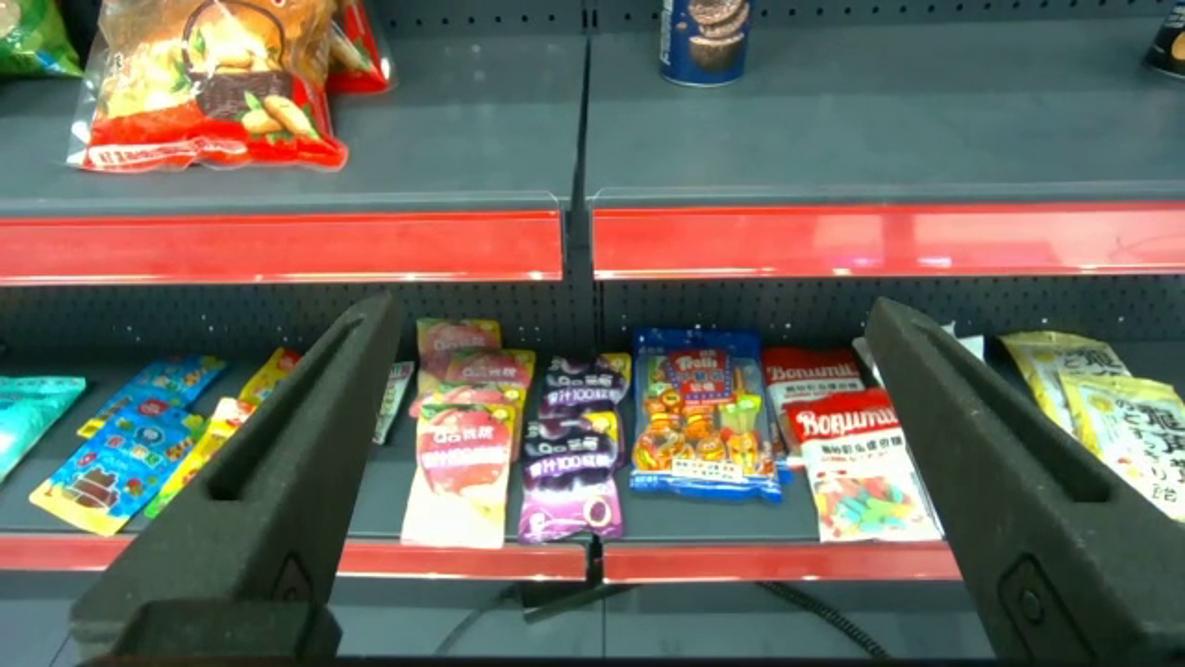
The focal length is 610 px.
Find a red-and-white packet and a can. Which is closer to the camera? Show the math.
Red-and-white packet: pixel (871, 493), depth ≈ 63.7 cm
Can: pixel (717, 56), depth ≈ 44.2 cm
Depths: 44.2 < 63.7
Closer to the camera: can
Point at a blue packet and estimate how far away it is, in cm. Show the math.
Location: (706, 456)
Edge pixels: (638, 412), (768, 417)
Span in pixels = sqrt((768 - 638)^2 + (417 - 412)^2) = 130 px
Actual span ≈ 14.7 cm
Distance = focal length * actual span / span in pixels = 610 * 14.7 / 130 = 69.0 cm
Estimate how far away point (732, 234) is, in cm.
34.2
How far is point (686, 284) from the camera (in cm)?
76.0
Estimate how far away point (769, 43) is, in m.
0.518
